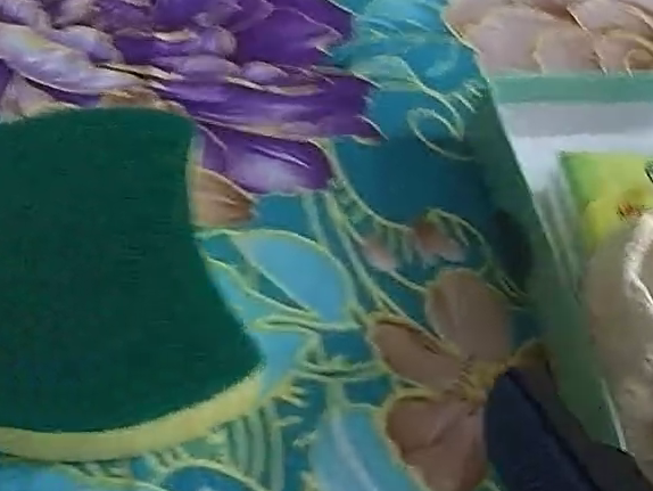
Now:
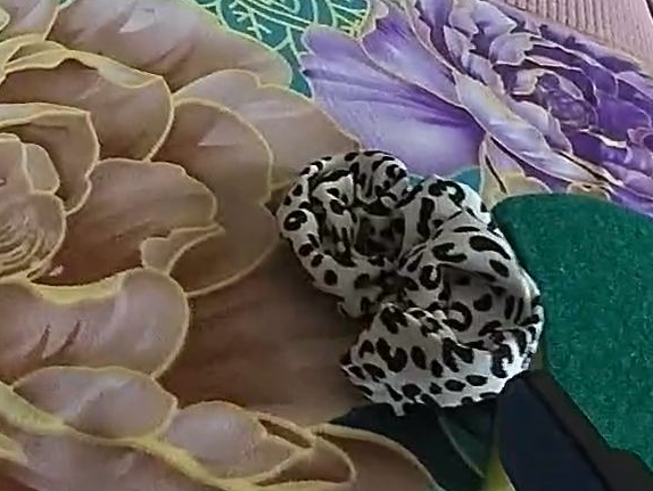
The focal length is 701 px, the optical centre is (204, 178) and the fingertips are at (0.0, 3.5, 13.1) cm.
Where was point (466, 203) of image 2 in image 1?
out of view
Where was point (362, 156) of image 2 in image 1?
out of view
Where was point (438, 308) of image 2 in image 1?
out of view
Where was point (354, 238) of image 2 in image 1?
out of view
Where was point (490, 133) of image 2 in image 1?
[23, 73]
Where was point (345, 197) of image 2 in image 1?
out of view
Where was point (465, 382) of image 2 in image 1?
out of view
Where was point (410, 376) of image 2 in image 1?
out of view
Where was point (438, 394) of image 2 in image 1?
out of view
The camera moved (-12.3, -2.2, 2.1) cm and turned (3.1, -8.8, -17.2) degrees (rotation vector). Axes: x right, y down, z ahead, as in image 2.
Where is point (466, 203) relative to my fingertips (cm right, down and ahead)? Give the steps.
In image 1: out of view, so can't triangulate
Depth ≈ 17.5 cm
Right of the camera ≈ 6.9 cm
Down from the camera ≈ 0.7 cm
From the fingertips = (right, down, depth) - fingertips = (6.9, 0.7, 17.5) - (0.0, 3.5, 13.1) = (6.9, -2.8, 4.4) cm
Between the fingers? no
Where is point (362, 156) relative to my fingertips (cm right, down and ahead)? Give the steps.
In image 1: out of view, so can't triangulate
Depth ≈ 20.3 cm
Right of the camera = (x - centre x) × depth / focal length = (362 - 204) × 20.3 / 701 = 4.6 cm
Down from the camera = (y - centre y) × depth / focal length = (156 - 178) × 20.3 / 701 = -0.6 cm
From the fingertips = (right, down, depth) - fingertips = (4.6, -0.6, 20.3) - (0.0, 3.5, 13.1) = (4.6, -4.1, 7.2) cm
Between the fingers? no
